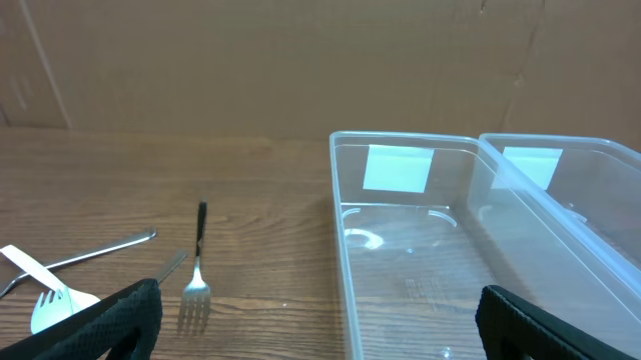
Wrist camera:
From the viewpoint of this photo, the metal fork at (196, 269) is 321 millimetres away.
The image puts the cardboard wall at (299, 60) at a depth of 544 millimetres.
The range from the camera to the spot at (475, 67) is 561 millimetres.
